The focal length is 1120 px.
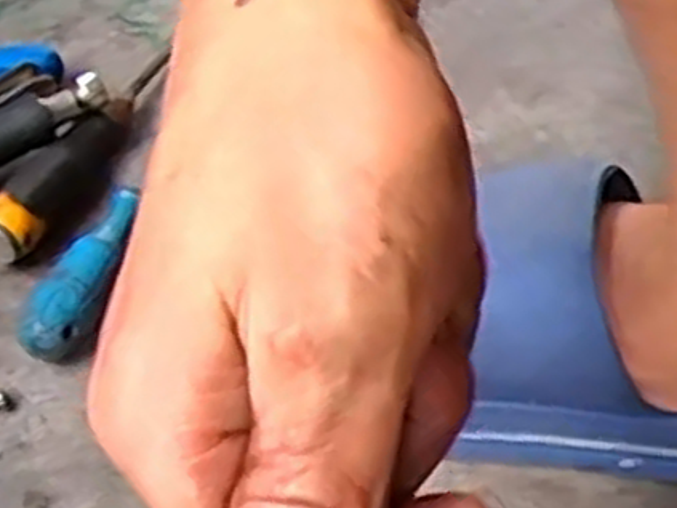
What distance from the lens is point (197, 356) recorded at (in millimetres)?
175

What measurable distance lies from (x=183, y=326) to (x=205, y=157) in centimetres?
2.9

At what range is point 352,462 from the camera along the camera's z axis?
175mm

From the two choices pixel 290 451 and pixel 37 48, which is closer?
pixel 290 451

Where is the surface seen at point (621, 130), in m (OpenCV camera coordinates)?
(0.145, -0.063, 0.585)

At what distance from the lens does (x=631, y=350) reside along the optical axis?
1.346 feet

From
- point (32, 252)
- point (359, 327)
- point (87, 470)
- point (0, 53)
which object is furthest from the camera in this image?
point (0, 53)

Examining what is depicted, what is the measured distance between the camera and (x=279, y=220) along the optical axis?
0.572 feet

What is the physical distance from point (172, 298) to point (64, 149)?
358 millimetres

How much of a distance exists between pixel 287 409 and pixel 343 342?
15mm

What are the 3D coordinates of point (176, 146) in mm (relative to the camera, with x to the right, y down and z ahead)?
(-28, -19, 192)

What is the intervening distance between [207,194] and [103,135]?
0.372 metres

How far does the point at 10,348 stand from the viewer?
0.466m

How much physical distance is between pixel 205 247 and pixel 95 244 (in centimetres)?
32.1

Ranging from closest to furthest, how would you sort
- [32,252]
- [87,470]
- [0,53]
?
[87,470], [32,252], [0,53]

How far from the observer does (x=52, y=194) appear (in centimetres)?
50.7

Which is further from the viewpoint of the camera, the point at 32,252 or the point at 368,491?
the point at 32,252

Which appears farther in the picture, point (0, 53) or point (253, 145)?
point (0, 53)

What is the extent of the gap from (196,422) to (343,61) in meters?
0.064

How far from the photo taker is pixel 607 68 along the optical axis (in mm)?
636

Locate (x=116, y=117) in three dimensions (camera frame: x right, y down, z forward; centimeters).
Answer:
(-11.0, -6.7, 54.5)

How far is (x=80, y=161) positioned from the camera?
0.526 metres

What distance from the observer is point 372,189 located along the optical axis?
0.174 meters
